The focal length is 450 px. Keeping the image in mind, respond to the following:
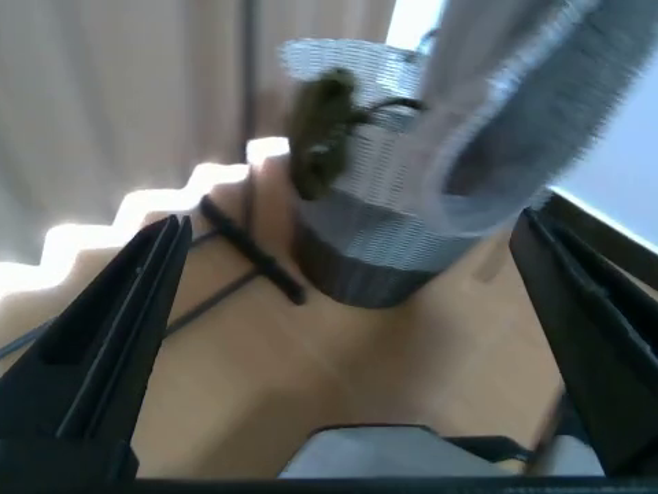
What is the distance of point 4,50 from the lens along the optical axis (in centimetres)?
65.0

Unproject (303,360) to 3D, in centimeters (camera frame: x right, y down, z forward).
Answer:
(-5.2, 22.8, 90.2)

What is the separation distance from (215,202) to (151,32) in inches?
16.01

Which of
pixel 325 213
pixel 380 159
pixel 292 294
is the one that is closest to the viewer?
pixel 380 159

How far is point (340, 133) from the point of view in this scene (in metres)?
0.672

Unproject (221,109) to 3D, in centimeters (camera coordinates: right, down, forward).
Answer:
(-25.2, -32.3, 103.4)

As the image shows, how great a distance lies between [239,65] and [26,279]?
64.6 cm

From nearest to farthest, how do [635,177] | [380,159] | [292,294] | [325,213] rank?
[380,159], [325,213], [292,294], [635,177]

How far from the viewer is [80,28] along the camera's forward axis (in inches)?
28.09

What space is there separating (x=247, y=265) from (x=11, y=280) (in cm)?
48.0

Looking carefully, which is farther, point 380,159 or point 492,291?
point 492,291

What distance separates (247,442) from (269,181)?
2.105ft

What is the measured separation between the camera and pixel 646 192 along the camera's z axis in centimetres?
118.7

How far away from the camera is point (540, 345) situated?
1028mm

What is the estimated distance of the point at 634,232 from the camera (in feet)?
4.133

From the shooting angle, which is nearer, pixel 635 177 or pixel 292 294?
pixel 292 294

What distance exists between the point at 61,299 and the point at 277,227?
1.599ft

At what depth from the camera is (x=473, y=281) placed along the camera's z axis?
3.613ft

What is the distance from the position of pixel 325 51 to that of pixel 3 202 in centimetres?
66.2

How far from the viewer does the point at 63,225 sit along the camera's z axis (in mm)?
927

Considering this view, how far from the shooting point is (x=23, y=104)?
2.353 feet

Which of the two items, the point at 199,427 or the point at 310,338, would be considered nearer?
the point at 199,427

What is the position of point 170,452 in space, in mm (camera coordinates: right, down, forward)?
(-271, 350, 752)
